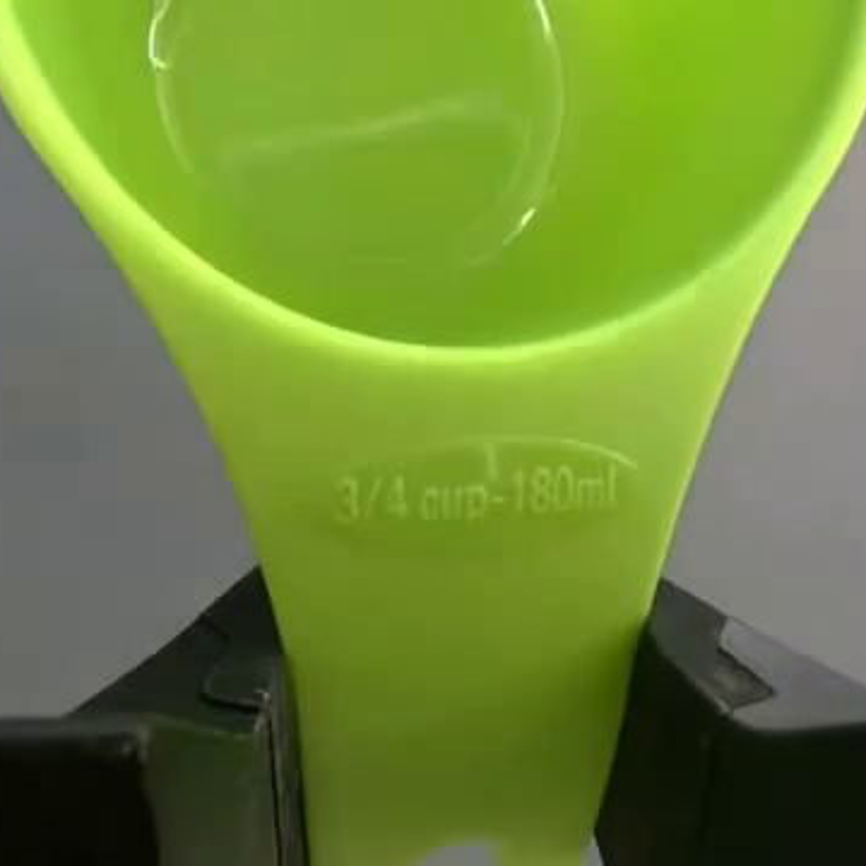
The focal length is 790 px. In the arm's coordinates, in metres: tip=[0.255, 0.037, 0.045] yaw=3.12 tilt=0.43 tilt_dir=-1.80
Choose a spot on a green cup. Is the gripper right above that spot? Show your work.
Green cup: pixel (448, 205)
Spot straight below the gripper: (460, 569)
Error right in the picture: about 0.000 m
Error up in the picture: about 0.053 m
Picture right, in the arm's axes = (cos(yaw), sin(yaw)) = (cos(3.12), sin(3.12)) = (-1.000, 0.022)
Picture up, in the arm's axes = (-sin(yaw), cos(yaw)) = (-0.022, -1.000)
Move = error right * picture right + error up * picture up = 0.000 * (-1.000, 0.022) + 0.053 * (-0.022, -1.000) = (-0.001, -0.053) m
Target = tip + move = (0.255, 0.037) + (-0.001, -0.053) = (0.254, -0.016) m
Length of the move = sqrt((-0.001)^2 + (-0.053)^2) = 0.053 m
Lined up (within 0.02 m)? 0.053 >= 0.02, so no
